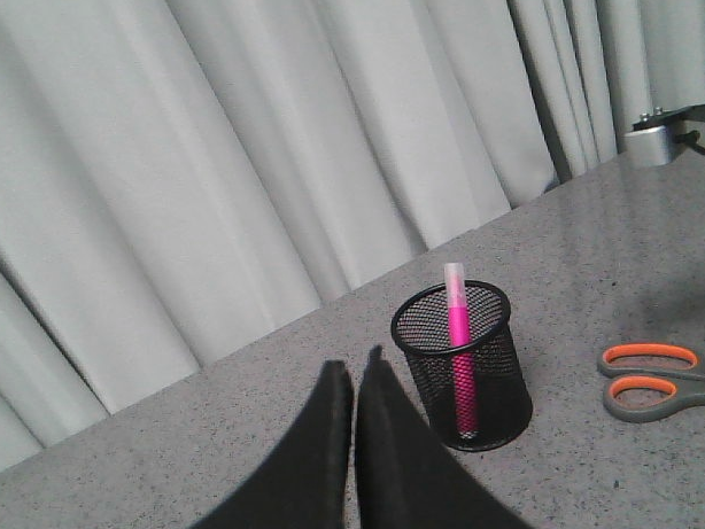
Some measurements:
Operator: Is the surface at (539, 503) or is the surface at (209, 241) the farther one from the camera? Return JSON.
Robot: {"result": "surface at (209, 241)"}
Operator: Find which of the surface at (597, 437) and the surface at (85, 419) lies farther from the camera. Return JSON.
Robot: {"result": "surface at (85, 419)"}
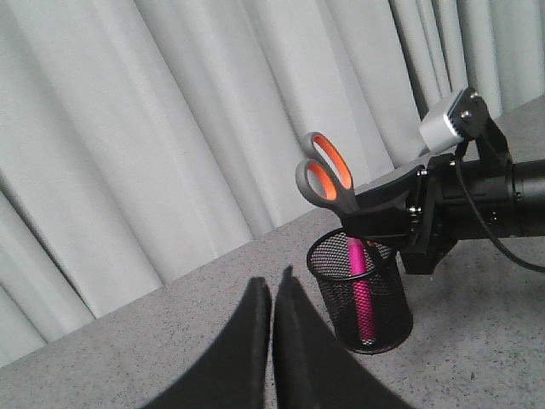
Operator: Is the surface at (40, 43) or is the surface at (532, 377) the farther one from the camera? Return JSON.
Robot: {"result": "surface at (40, 43)"}
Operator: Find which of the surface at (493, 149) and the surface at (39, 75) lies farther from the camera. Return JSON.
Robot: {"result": "surface at (39, 75)"}
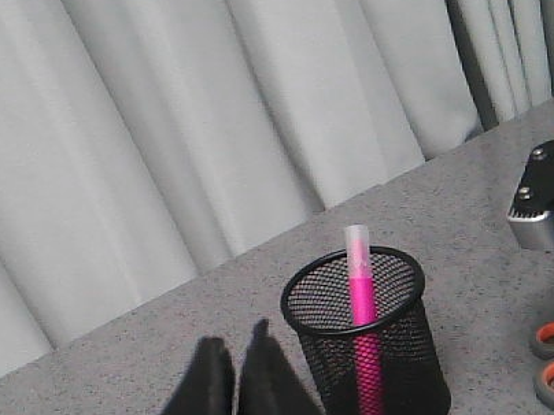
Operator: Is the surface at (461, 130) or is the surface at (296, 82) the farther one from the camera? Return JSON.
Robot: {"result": "surface at (461, 130)"}
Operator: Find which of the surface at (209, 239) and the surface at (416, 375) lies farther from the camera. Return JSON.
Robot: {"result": "surface at (209, 239)"}
